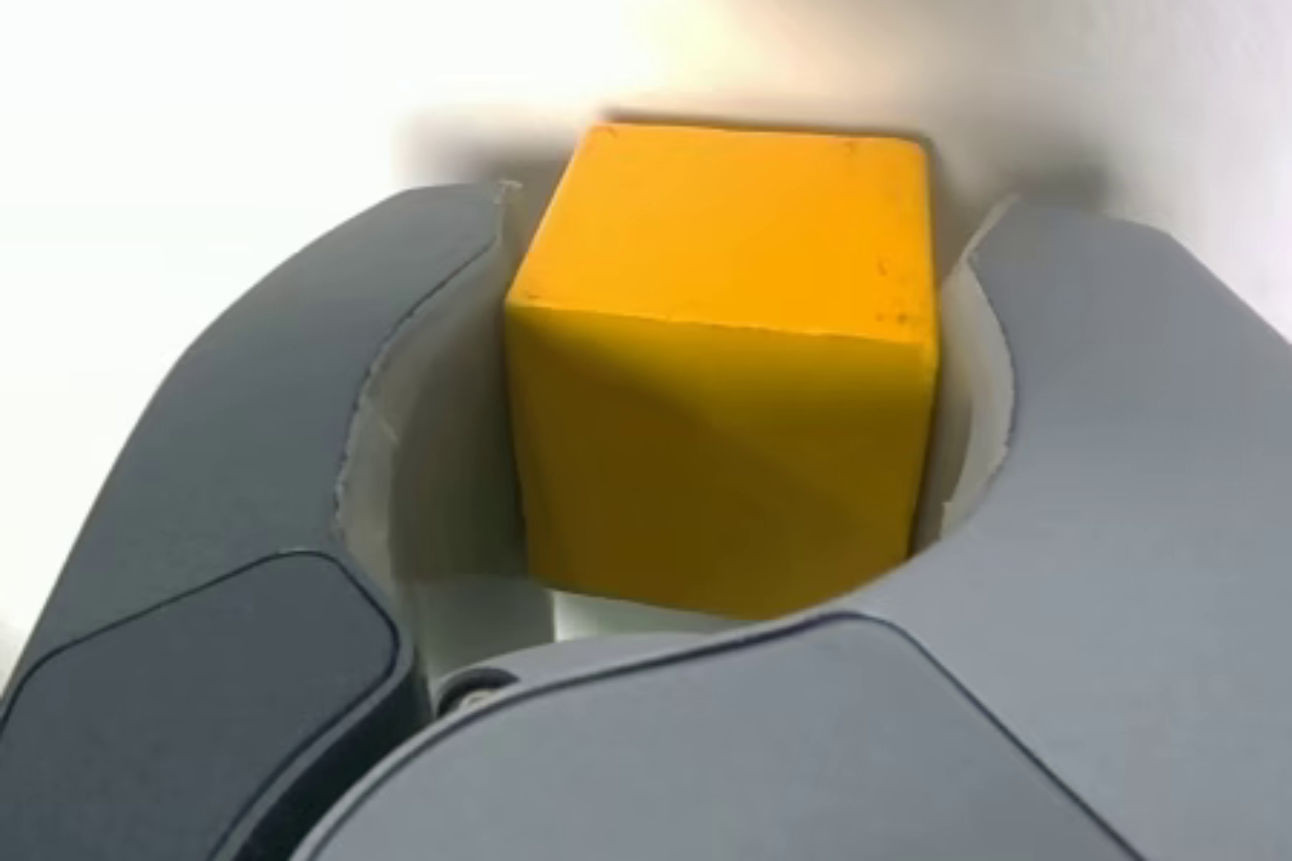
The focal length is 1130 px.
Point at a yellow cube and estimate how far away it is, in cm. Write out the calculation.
Position in the image: (722, 365)
Edge pixels: (506, 368), (937, 368)
Apparent size = 937 − 506 = 431 px
Actual size ≈ 4.0 cm
Distance from the camera = focal length × actual size / apparent size = 1130 × 4.0 / 431 = 10.5 cm
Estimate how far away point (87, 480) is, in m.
0.214
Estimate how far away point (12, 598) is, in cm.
24.1
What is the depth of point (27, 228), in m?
0.183
